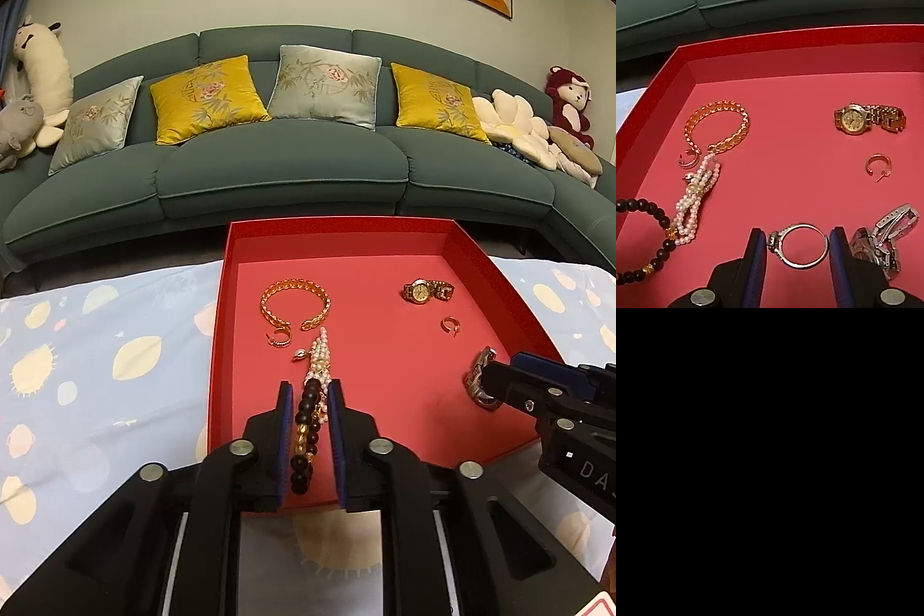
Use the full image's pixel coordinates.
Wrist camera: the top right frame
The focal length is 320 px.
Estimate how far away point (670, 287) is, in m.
0.180
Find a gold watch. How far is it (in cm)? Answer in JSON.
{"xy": [868, 118], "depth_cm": 22.8}
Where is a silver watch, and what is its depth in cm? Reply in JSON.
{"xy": [881, 240], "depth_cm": 16.5}
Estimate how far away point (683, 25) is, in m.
0.814
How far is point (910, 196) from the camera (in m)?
0.191
